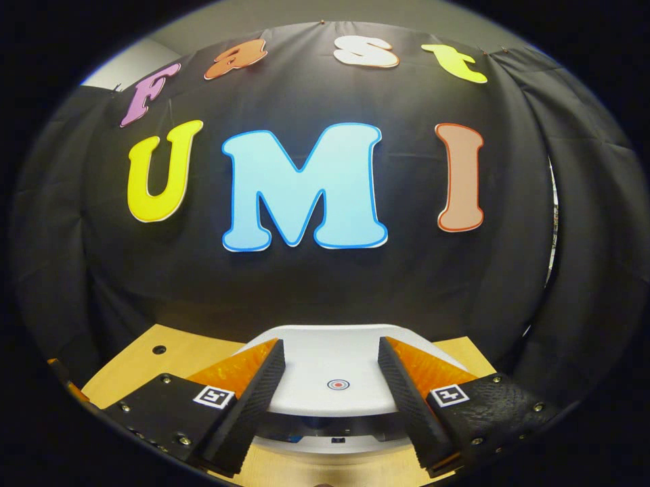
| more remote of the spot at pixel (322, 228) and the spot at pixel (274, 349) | The spot at pixel (322, 228) |
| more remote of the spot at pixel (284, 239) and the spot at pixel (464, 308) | The spot at pixel (464, 308) |
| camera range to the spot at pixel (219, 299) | 0.51 m |
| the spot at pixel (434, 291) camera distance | 0.49 m |
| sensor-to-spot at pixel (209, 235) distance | 0.46 m |
